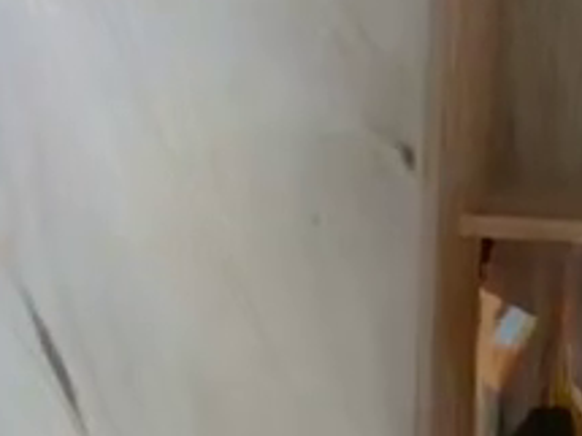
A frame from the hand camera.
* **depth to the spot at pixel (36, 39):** 19.3 cm
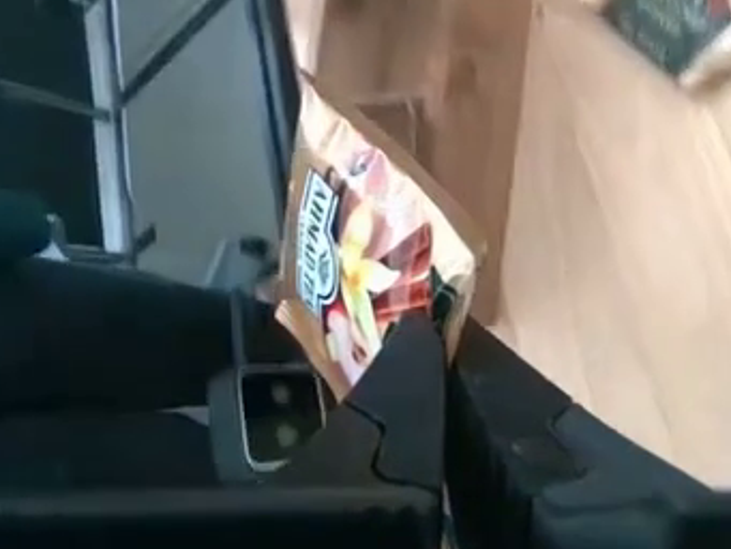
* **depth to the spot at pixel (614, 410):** 24.2 cm
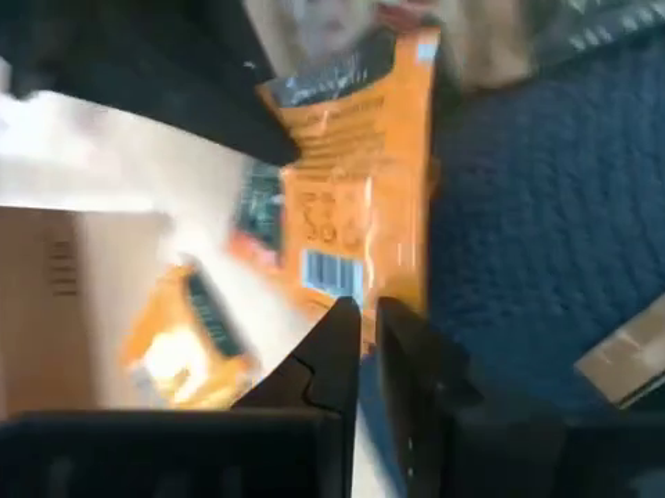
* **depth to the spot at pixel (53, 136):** 29.2 cm
